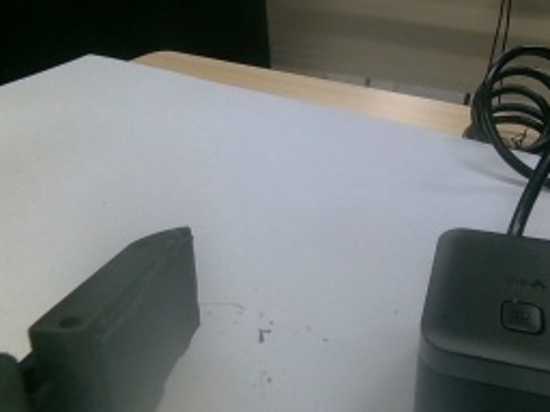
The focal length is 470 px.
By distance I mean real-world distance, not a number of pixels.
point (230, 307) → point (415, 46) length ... 140 cm
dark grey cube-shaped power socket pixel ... (516, 344)
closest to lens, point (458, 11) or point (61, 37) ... point (61, 37)
